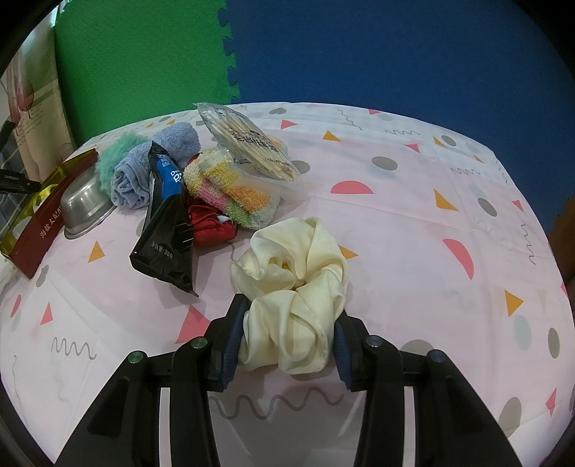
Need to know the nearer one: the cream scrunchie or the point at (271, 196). the cream scrunchie
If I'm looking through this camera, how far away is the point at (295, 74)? It's about 33.1 centimetres away.
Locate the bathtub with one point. I can't see the bathtub here.
